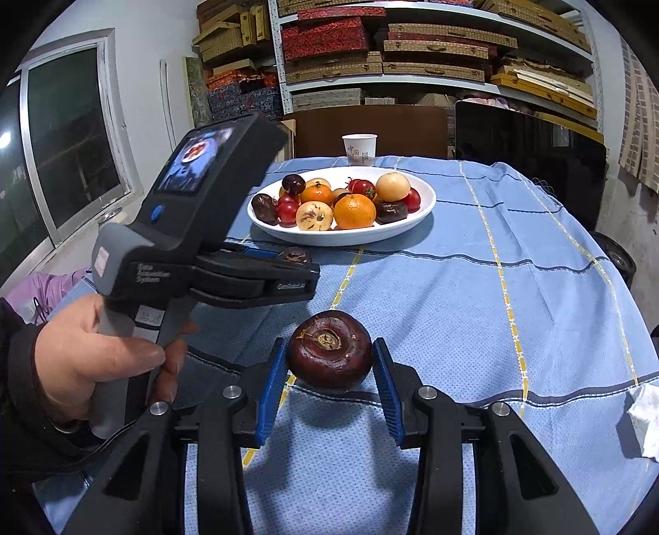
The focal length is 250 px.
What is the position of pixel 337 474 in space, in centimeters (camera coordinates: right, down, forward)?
(0.3, 10.4, 10.7)

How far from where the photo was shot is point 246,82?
125.5cm

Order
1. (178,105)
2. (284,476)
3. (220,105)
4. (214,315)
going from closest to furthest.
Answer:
(284,476), (214,315), (178,105), (220,105)

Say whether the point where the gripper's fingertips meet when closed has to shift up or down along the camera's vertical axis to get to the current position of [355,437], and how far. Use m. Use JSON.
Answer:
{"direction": "down", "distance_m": 0.053}

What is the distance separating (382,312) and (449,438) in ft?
0.48

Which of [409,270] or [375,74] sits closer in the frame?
[409,270]

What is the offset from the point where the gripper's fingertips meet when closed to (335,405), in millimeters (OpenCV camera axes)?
(2, 40, 13)

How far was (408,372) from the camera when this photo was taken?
0.298ft

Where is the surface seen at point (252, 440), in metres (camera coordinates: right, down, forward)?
(-0.024, 0.048, 0.063)

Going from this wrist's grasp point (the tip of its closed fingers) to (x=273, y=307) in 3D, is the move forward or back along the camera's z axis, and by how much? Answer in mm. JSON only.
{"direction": "forward", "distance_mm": 88}

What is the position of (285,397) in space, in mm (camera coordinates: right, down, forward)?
(-29, 75, 150)

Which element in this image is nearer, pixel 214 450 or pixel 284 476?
pixel 214 450

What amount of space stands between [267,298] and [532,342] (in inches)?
7.56

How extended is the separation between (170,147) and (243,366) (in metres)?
1.63

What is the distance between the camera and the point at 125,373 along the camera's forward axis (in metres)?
0.08

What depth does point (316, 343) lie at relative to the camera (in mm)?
116

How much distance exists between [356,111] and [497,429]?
1406 millimetres

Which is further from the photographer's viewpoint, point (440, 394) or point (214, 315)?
point (214, 315)

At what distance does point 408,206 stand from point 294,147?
1.20 metres

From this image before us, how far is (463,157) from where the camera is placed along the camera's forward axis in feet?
3.35

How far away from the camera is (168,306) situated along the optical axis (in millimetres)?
103

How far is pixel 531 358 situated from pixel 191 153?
0.26 m

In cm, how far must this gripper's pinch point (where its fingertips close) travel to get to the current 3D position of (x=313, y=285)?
4.5

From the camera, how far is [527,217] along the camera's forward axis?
0.30m

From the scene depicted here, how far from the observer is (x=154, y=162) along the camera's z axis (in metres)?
1.11

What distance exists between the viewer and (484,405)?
0.395ft

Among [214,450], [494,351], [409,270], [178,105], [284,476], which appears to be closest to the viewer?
[214,450]
